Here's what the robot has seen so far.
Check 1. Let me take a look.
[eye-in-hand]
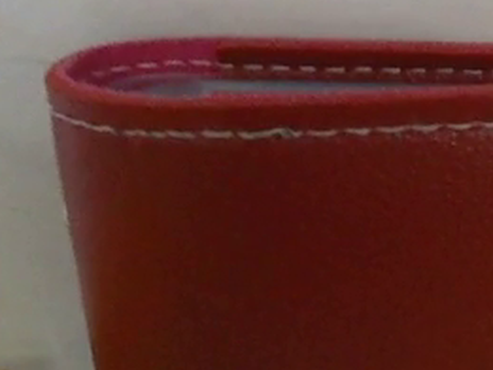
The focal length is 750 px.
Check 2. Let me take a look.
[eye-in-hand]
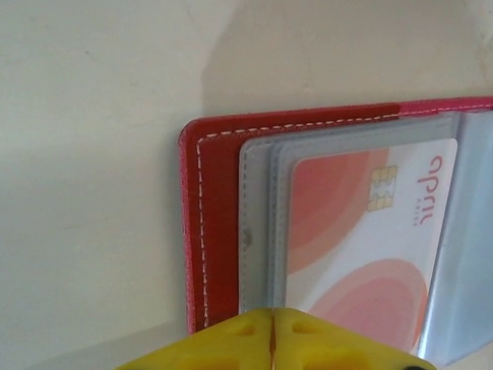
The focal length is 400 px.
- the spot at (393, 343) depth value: 12 cm.
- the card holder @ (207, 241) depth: 9 cm.
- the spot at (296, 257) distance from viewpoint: 9 cm.
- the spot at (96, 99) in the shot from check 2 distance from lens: 7 cm.
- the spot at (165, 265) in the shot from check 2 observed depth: 9 cm.
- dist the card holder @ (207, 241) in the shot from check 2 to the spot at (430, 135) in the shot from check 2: 6 cm.
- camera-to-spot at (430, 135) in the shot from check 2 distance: 10 cm.
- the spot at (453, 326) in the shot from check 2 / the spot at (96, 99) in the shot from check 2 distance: 14 cm.
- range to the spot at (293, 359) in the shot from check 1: 7 cm.
